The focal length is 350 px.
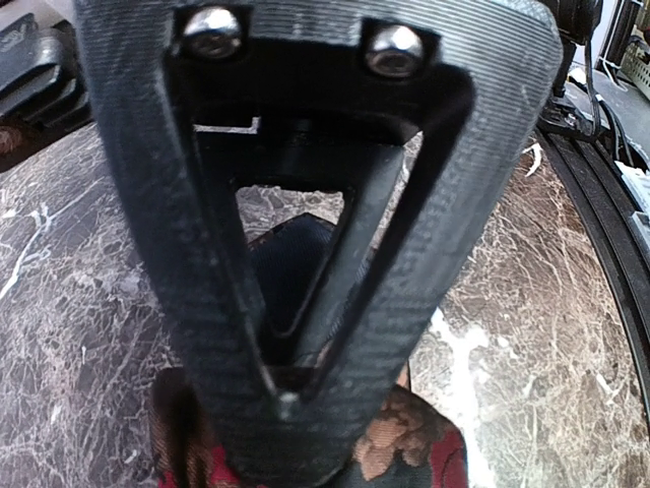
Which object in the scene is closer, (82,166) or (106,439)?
(106,439)

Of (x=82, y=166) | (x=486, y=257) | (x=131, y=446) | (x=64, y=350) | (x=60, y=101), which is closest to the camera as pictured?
(x=60, y=101)

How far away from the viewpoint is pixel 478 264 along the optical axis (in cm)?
15.2

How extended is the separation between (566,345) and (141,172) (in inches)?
6.54

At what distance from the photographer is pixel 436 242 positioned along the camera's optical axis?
0.042 metres

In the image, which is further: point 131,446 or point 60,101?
point 131,446

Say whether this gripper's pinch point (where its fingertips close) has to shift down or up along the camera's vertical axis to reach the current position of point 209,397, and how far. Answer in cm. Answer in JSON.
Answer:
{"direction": "up", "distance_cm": 3.3}

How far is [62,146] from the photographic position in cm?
22.8

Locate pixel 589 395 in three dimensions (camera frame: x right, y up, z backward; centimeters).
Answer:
(11.6, -6.4, -10.7)

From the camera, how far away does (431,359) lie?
12.4 centimetres

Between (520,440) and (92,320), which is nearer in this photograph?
(520,440)

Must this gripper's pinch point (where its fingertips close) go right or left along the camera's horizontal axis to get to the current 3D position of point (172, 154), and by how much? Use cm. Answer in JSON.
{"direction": "left", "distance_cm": 1.8}

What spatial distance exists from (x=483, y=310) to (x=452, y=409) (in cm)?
4.7

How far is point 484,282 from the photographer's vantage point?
0.147 metres

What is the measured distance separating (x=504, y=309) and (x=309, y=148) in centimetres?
11.2

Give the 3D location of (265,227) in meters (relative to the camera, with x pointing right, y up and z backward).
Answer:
(-0.025, 0.009, -0.168)

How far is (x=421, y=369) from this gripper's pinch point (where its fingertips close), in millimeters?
47

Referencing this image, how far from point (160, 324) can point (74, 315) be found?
47 millimetres

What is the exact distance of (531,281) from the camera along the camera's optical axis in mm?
146

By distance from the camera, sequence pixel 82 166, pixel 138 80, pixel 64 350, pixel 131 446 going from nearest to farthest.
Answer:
1. pixel 138 80
2. pixel 131 446
3. pixel 64 350
4. pixel 82 166

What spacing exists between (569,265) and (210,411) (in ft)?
0.605

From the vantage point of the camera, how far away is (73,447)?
9.4 centimetres

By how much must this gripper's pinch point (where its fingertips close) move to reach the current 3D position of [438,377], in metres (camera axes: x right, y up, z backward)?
(0.043, 0.005, -0.026)

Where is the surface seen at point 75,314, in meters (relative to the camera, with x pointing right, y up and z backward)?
(-0.111, -0.032, -0.132)

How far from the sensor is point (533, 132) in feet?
0.786

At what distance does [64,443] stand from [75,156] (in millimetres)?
207

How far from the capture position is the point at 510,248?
6.27 inches
